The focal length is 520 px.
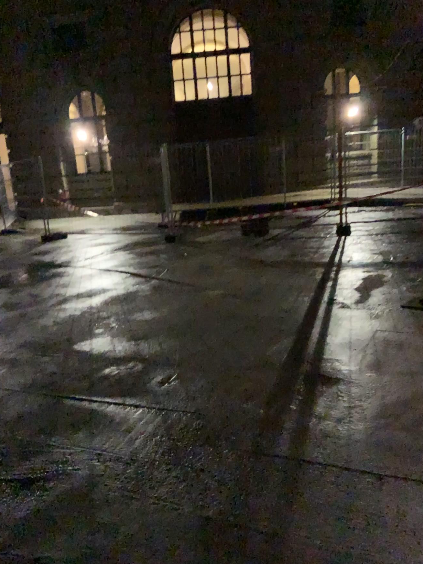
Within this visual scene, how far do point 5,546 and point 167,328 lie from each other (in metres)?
2.71

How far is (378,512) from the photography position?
80.3 inches

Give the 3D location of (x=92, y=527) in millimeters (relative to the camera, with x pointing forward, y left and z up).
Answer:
(2073, 476, -980)

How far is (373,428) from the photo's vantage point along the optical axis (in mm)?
2698

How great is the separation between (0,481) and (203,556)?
43.4 inches

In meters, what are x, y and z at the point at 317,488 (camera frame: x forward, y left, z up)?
(2.22, -0.45, -0.88)

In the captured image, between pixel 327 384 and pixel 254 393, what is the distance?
18.6 inches

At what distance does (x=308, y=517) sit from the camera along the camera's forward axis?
2.04 m

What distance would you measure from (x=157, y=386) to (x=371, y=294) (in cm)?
254

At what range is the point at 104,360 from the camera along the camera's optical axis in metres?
3.87

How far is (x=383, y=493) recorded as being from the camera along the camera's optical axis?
2.16 meters

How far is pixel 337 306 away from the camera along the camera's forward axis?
15.6 feet

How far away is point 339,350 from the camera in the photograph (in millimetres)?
3791

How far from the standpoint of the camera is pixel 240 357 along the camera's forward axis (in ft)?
12.5

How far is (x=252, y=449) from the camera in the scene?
8.36 feet

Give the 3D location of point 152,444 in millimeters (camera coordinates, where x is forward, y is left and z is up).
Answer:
(2637, 298, -828)

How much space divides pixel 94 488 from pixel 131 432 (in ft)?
1.56

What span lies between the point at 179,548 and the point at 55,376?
1989 millimetres
